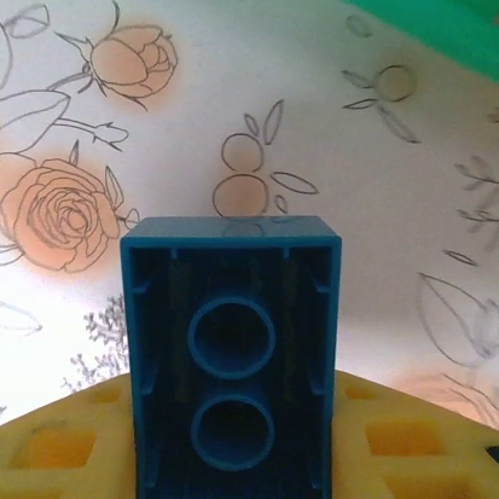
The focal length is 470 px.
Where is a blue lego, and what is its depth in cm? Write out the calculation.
Pixel: (233, 299)
Edges: (131, 361), (334, 361)
Apparent size = 334 − 131 = 203 px
Physical size ≈ 3.0 cm
Distance from the camera = focal length × physical size ÷ apparent size = 470 × 3.0 ÷ 203 = 6.9 cm
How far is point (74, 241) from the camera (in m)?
0.112
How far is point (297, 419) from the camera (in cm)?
7.0
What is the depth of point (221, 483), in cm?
7.8
